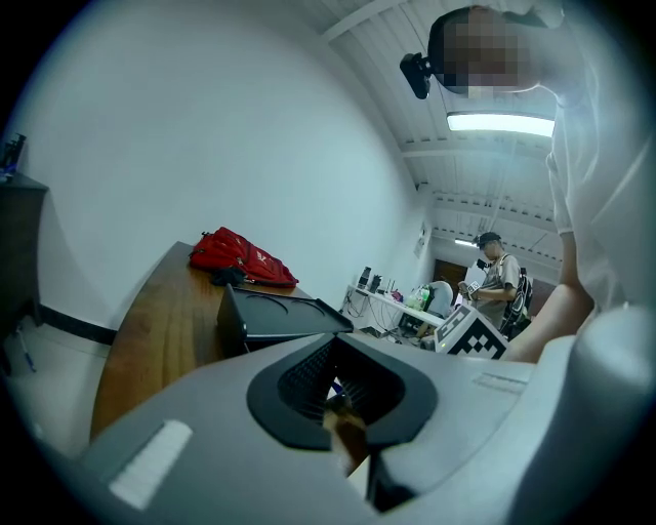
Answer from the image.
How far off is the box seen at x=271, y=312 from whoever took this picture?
Roughly 0.252 m.

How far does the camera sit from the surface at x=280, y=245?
About 1.040 m.

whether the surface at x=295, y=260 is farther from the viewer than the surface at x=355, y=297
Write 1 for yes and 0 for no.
0

